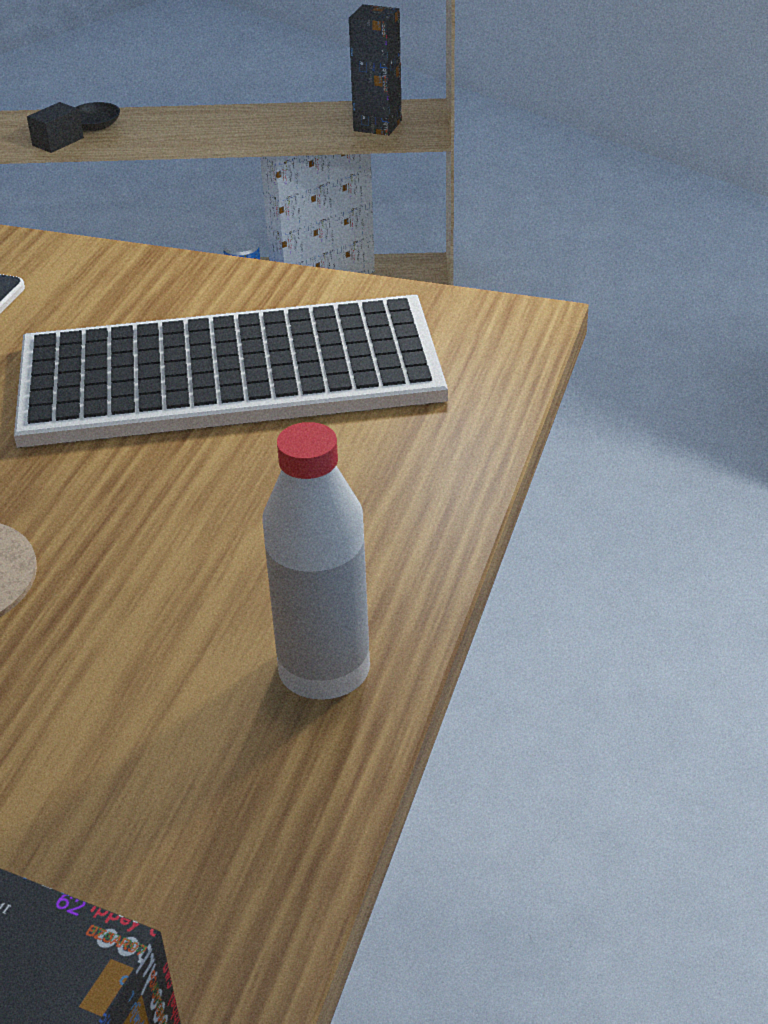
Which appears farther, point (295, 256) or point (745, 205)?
point (745, 205)

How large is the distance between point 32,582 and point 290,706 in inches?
7.67

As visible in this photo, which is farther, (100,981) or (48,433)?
(48,433)

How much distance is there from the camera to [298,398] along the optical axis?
98.8 cm

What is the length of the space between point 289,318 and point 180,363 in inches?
3.76

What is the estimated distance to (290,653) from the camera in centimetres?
77.1

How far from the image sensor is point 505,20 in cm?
324.9

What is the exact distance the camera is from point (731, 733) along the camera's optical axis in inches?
72.14

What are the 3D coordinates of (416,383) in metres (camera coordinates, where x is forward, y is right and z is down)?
(0.998, 0.023, -0.091)

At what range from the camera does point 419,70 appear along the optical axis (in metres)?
3.524

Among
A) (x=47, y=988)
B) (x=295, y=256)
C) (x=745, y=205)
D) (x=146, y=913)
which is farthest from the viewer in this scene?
(x=745, y=205)

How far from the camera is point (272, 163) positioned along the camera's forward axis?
2.497 meters

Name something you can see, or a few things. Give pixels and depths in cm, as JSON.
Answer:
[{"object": "keyboard", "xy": [225, 370], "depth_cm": 101.4}]

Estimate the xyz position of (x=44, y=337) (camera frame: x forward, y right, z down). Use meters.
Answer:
(1.053, -0.253, -0.130)

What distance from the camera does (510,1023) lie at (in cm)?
152.5

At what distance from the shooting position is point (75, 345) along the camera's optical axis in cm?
104.3

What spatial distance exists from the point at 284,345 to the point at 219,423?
8.9cm

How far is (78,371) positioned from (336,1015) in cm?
84.7
